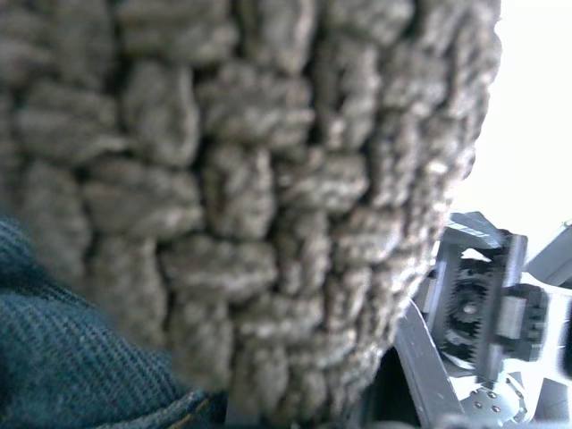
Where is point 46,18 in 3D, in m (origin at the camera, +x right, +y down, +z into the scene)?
(-0.029, -0.024, 0.042)

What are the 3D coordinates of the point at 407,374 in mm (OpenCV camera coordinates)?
(23, 31, 67)

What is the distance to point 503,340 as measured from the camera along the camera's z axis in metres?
0.15

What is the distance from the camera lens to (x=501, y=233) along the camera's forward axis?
0.16 meters

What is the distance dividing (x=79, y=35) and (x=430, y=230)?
0.185 feet

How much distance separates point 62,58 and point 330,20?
0.03 meters

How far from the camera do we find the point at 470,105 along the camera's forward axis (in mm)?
52

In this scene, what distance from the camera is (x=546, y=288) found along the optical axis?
14.9 centimetres

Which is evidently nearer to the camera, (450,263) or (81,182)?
(81,182)

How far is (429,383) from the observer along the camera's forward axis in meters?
0.07

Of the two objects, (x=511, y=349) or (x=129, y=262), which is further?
(x=511, y=349)

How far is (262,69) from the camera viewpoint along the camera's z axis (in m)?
0.04

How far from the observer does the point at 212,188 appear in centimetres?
4.6

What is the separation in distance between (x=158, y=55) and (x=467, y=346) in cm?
16.8

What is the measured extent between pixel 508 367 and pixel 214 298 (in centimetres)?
15.5

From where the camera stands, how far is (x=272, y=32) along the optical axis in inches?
1.64

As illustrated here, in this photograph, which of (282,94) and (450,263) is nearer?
(282,94)

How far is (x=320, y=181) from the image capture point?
47 millimetres

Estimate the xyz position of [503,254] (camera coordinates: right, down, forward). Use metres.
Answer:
(0.096, 0.017, 0.155)

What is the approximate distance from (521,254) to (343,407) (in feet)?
0.42
